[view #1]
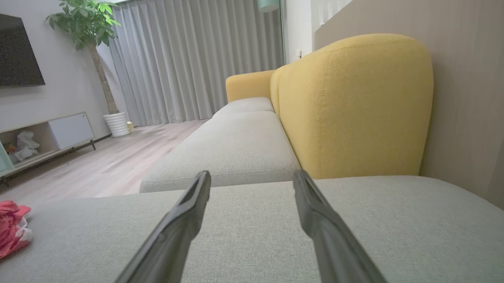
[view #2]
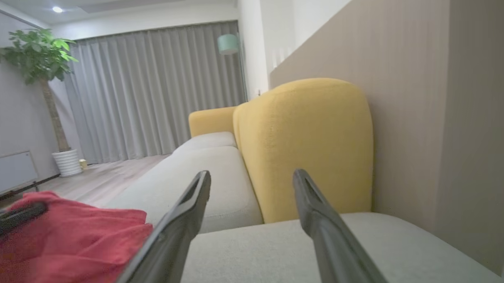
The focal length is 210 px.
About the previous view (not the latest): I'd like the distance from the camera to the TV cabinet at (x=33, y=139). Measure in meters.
Roughly 2.06m.
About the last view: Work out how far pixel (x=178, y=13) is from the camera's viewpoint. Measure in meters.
It's about 3.41m away.
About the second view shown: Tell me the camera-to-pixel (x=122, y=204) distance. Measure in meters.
It's 0.64m away.
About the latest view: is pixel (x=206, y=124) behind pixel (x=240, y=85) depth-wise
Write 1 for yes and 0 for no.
0
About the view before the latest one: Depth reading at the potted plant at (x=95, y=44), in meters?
3.01m from the camera.
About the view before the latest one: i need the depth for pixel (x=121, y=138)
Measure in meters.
Looks like 3.12m.
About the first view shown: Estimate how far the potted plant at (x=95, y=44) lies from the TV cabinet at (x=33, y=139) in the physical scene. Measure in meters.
About 1.69m.
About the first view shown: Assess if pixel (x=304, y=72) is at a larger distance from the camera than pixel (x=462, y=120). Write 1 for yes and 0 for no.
1
